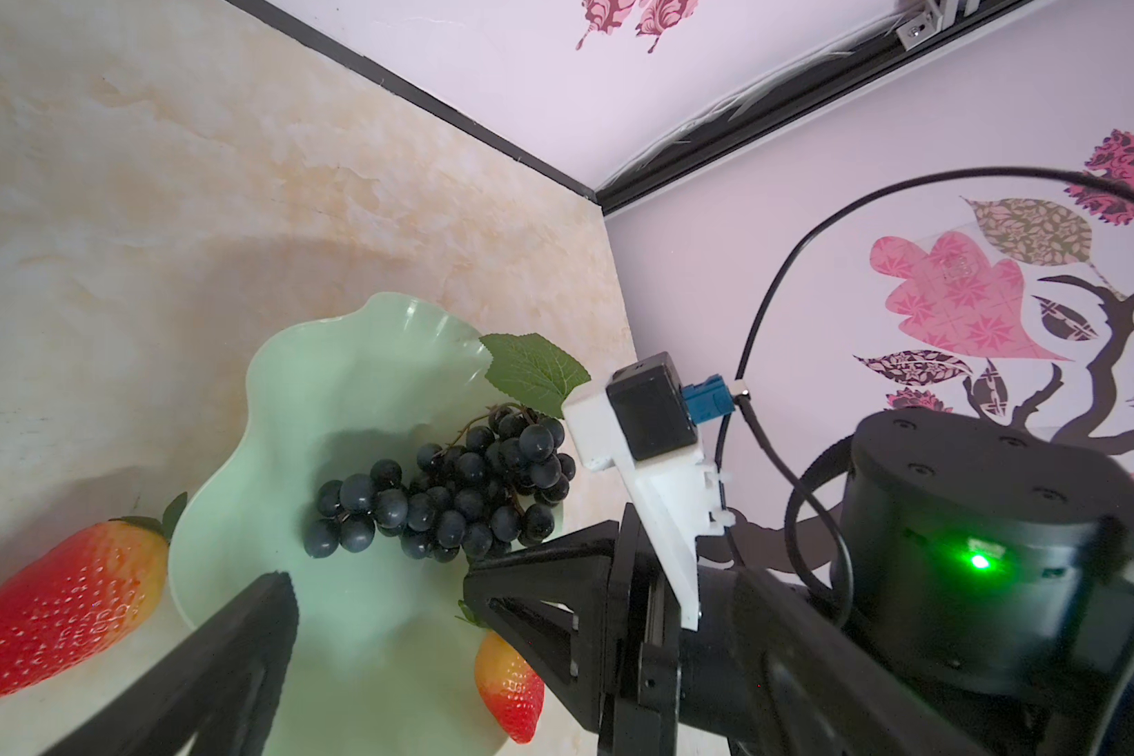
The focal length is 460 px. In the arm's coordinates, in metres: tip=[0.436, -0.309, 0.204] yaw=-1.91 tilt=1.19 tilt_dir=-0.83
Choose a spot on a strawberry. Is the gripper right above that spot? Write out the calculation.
Strawberry: at (511, 681)
Going straight down, the gripper lands at: (177, 606)
Gap right in the image ≈ 0.138 m
Gap up in the image ≈ -0.034 m
Image right, in the arm's axes = (cos(yaw), sin(yaw)) = (cos(-1.91), sin(-1.91)) = (-0.333, -0.943)
Image up, in the arm's axes = (-sin(yaw), cos(yaw)) = (0.943, -0.333)
Move = gap right × image right + gap up × image up = 0.138 × (-0.333, -0.943) + (-0.034) × (0.943, -0.333) = (-0.078, -0.119) m
Target = tip + move = (0.436, -0.309) + (-0.078, -0.119) = (0.358, -0.428) m
Distance to move = √((-0.078)² + (-0.119)²) = 0.142 m
Lined up (within 0.02 m)? 0.142 ≥ 0.02, so no
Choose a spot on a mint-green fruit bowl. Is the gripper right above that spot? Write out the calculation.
Mint-green fruit bowl: at (283, 384)
Going straight down, the gripper lands at: (177, 606)
Gap right in the image ≈ 0.003 m
Gap up in the image ≈ 0.083 m
Image right, in the arm's axes = (cos(yaw), sin(yaw)) = (cos(-1.91), sin(-1.91)) = (-0.333, -0.943)
Image up, in the arm's axes = (-sin(yaw), cos(yaw)) = (0.943, -0.333)
Move = gap right × image right + gap up × image up = 0.003 × (-0.333, -0.943) + 0.083 × (0.943, -0.333) = (0.077, -0.030) m
Target = tip + move = (0.436, -0.309) + (0.077, -0.030) = (0.513, -0.339) m
Distance to move = √(0.077² + (-0.030)²) = 0.083 m
Lined up (within 0.02 m)? 0.083 ≥ 0.02, so no
